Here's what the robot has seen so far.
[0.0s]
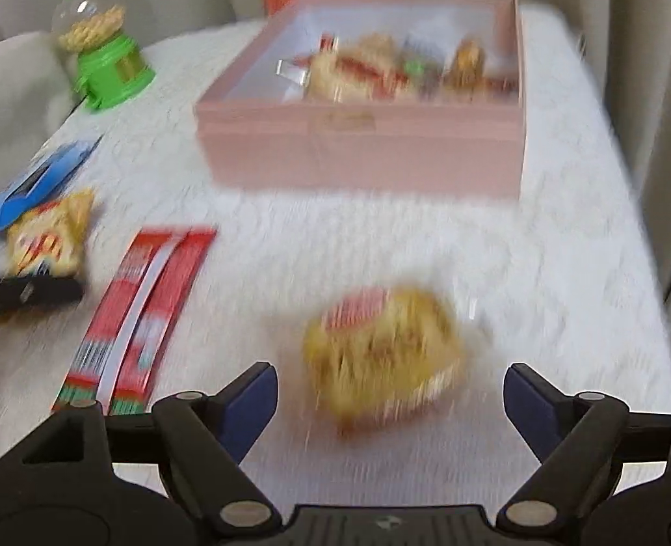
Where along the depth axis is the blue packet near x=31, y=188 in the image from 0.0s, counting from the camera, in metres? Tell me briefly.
Around 0.379 m.

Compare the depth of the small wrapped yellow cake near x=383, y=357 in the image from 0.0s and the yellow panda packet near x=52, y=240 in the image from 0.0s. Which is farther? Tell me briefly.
The farther one is the yellow panda packet.

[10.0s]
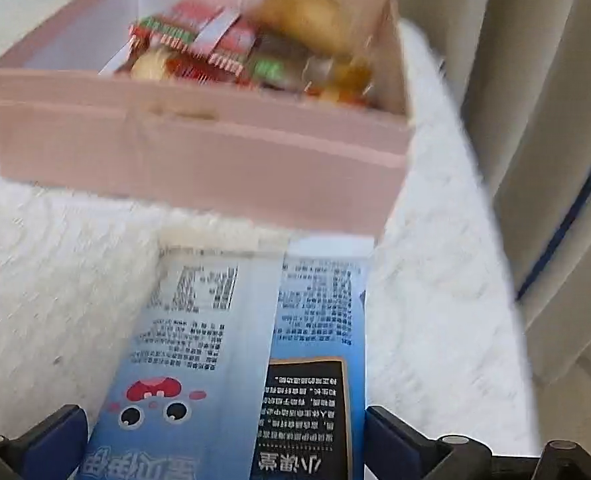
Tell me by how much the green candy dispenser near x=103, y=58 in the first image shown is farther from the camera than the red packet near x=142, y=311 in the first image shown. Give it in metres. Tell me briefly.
Looks like 0.183 m.

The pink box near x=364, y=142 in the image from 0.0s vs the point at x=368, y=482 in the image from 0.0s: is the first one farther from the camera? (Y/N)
Y

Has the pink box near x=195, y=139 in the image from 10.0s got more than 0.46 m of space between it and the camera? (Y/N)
N

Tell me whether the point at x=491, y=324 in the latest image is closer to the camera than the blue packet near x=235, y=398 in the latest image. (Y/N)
N

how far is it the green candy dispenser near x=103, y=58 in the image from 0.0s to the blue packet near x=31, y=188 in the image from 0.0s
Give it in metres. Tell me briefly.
Somewhere around 0.176 m.

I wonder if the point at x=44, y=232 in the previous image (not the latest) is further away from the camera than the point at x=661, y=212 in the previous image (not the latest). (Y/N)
N

